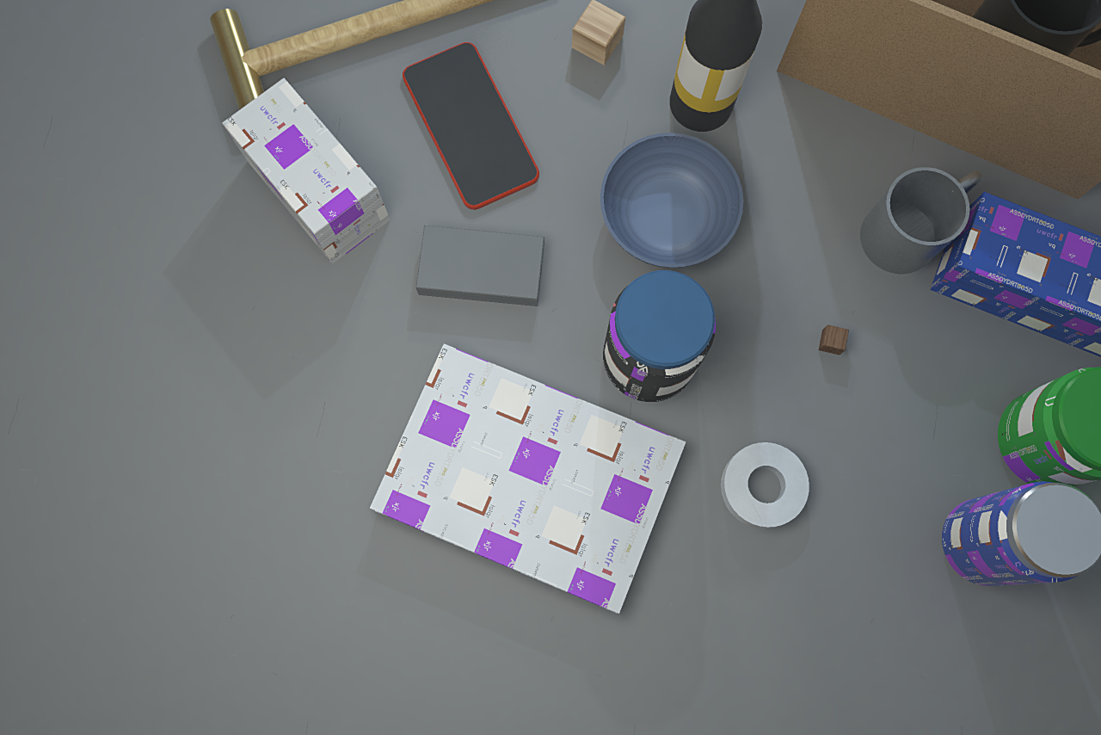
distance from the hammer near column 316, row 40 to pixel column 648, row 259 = 372 millimeters
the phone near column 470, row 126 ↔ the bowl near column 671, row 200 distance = 197 millimeters
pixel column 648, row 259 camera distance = 923 millimeters
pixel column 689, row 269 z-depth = 960 millimeters
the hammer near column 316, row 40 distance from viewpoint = 983 millimeters
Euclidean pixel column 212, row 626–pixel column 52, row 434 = 222 millimeters
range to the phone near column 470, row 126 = 982 millimeters
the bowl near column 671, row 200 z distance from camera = 970 millimeters
